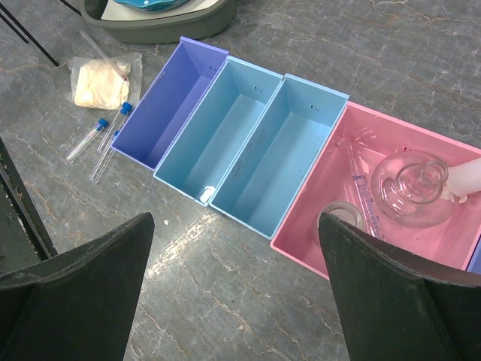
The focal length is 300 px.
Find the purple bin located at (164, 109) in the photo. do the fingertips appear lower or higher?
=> The fingertips are lower in the photo.
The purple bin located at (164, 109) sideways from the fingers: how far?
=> Roughly 9.8 cm left.
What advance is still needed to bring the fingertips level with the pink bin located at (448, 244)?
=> That'd be 5.7 cm.
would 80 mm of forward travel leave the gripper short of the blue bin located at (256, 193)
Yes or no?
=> Yes
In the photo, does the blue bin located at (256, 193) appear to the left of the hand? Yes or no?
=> No
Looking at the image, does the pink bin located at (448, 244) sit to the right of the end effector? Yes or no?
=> Yes
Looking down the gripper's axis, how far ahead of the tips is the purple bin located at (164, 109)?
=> The purple bin located at (164, 109) is 25.4 cm ahead.
